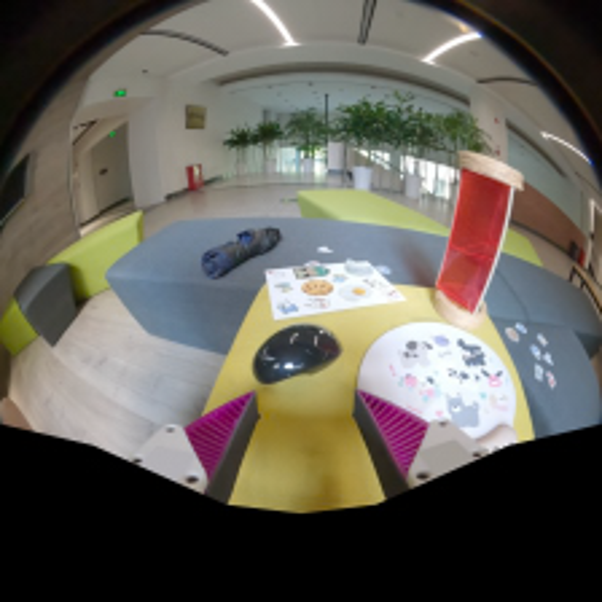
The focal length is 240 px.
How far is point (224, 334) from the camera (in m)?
0.68
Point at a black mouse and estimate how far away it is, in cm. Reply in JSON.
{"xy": [296, 350], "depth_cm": 24.6}
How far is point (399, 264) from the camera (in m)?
0.55
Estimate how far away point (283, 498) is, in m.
0.14
